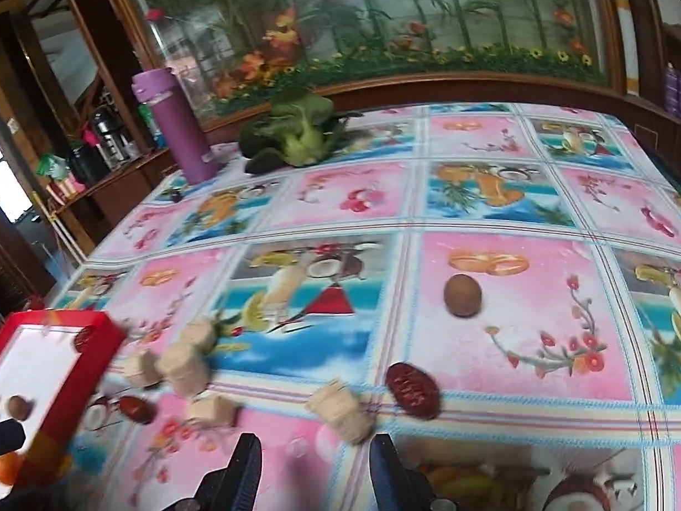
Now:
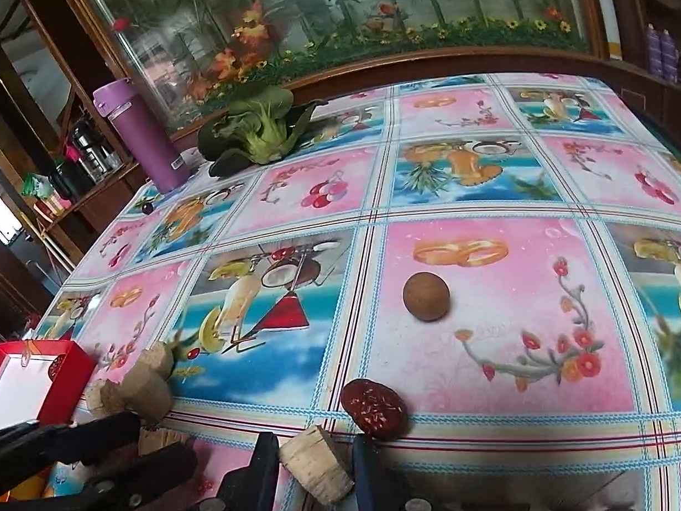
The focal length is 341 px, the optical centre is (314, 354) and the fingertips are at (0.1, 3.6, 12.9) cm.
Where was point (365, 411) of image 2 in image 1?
[406, 389]
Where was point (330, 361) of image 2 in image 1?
[375, 344]
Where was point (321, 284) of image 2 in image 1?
[364, 279]
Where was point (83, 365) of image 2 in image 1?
[111, 338]
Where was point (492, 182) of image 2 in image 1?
[514, 205]
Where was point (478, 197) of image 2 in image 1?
[503, 217]
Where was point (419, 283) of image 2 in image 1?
[457, 284]
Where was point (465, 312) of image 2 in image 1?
[493, 311]
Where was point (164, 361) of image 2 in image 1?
[208, 337]
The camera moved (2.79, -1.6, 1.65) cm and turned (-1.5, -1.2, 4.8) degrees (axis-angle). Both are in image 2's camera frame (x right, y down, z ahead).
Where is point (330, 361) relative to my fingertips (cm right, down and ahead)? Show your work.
Same point in image 1: (375, 344)
Lens distortion: small
Without the rotation = (375, 344) rotated by (1.5, 1.2, -4.8) degrees = (381, 330)
Disparity in x = 381 - 330 = 51 px
Pixels from centre = 381 - 314 = 67 px
Depth = (focal length * move right - pixels from centre * move ahead) / disparity = (341 * 2.79 - 67 * 1.65) / 51 = (951.39 - 110.55) / 51 = 840.84 / 51 = 16.5 cm
Right of the camera = (x - centre x) * depth / focal length = (330 - 314) * 16.5 / 341 = 0.8 cm
Down from the camera = (y - centre y) * depth / focal length = (361 - 354) * 16.5 / 341 = 0.3 cm
Offset = (right, down, depth) - fingertips = (0.8, 0.3, 16.5) - (0.1, 3.6, 12.9) = (0.7, -3.3, 3.6) cm
Would closing now pinch that exact spot? no
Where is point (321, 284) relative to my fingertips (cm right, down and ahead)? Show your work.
Same point in image 1: (364, 279)
Lens distortion: small
Without the rotation = (364, 279) rotated by (1.5, 1.2, -4.8) degrees = (365, 265)
Disparity in x = 365 - 321 = 44 px
Pixels from centre = 365 - 314 = 51 px
Depth = (focal length * move right - pixels from centre * move ahead) / disparity = (341 * 2.79 - 51 * 1.65) / 44 = (951.39 - 84.15) / 44 = 867.24 / 44 = 19.7 cm
Right of the camera = (x - centre x) * depth / focal length = (321 - 314) * 19.7 / 341 = 0.4 cm
Down from the camera = (y - centre y) * depth / focal length = (284 - 354) * 19.7 / 341 = -4.0 cm
Offset = (right, down, depth) - fingertips = (0.4, -4.0, 19.7) - (0.1, 3.6, 12.9) = (0.3, -7.6, 6.8) cm
Would closing now pinch that exact spot? no
